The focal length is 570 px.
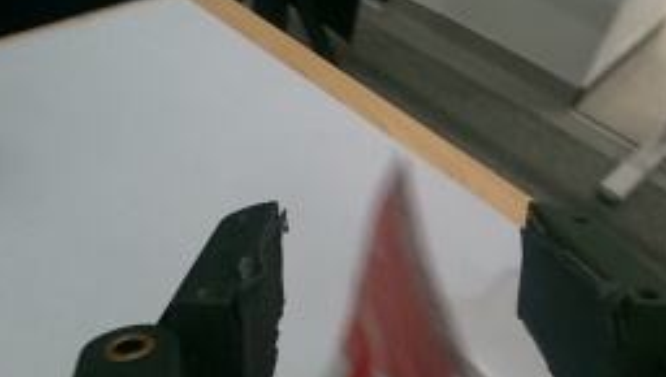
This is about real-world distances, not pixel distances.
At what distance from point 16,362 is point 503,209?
38.5cm

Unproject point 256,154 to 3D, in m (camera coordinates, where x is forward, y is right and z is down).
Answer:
(0.497, -0.066, -0.029)

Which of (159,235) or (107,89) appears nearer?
(159,235)

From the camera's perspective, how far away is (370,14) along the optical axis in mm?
2002

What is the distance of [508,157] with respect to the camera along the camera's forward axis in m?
1.57

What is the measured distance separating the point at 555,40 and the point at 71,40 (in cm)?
151.5

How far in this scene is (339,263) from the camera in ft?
1.39

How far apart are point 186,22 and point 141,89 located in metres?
0.13

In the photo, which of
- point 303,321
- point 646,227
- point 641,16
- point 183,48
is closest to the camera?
point 303,321

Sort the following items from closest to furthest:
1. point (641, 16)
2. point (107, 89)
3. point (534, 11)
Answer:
point (107, 89) → point (534, 11) → point (641, 16)

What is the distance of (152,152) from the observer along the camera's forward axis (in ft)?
1.59

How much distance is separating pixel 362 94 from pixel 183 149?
0.20 m

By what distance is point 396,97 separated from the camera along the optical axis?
5.552 feet

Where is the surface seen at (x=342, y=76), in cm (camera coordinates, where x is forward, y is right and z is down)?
(60.8, 1.1, -11.8)

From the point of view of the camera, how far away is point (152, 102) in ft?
1.73

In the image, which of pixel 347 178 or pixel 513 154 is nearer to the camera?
pixel 347 178

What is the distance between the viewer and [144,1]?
2.124ft

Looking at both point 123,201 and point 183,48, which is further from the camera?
point 183,48

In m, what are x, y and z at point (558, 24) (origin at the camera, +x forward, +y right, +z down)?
(1.696, 0.679, -0.493)

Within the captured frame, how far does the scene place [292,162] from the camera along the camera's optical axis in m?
0.50

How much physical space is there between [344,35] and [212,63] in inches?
42.13

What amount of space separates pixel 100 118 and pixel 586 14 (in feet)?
5.02

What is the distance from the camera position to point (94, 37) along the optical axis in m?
0.59
